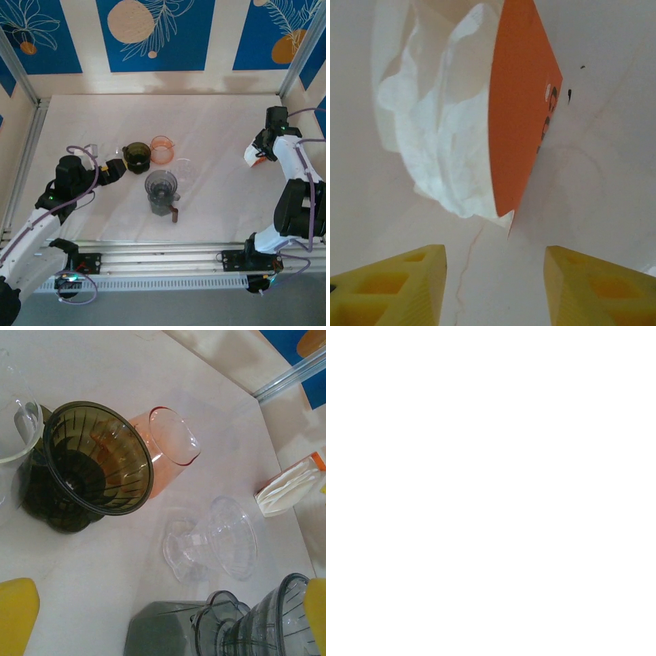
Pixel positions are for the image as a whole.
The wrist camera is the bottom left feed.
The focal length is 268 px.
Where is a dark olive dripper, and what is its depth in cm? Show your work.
Position in the image: (95, 462)
Opposite edges: (81, 530), (103, 406)
Span in pixels = √((103 - 81)² + (530 - 406)²) = 126 px
True span ≈ 12.3 cm
Depth = focal length · true span / span in pixels = 268 · 12.3 / 126 = 26.2 cm
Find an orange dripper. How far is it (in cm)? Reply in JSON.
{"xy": [166, 449], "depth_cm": 29.5}
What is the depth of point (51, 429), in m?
0.20
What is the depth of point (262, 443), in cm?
74.7
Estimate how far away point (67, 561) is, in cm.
25.7
